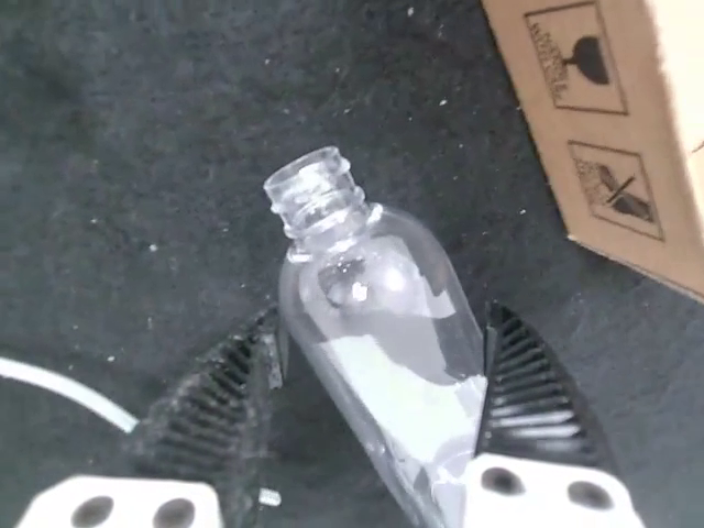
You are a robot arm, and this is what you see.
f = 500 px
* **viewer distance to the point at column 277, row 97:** 11.7 centimeters
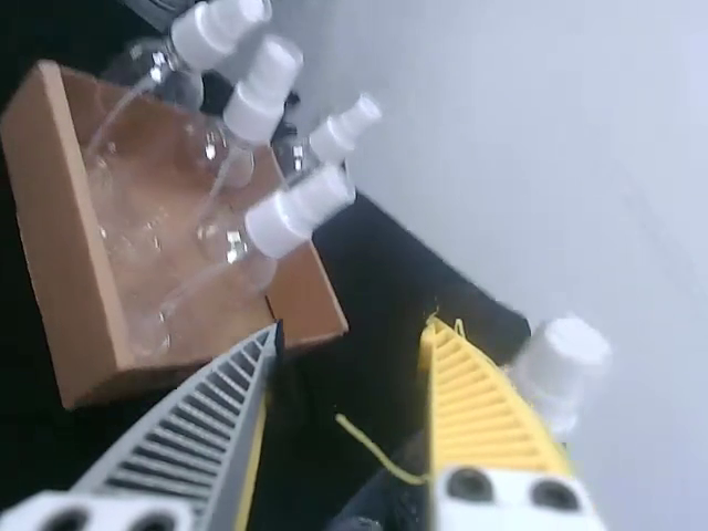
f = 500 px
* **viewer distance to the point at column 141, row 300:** 29.2 centimeters
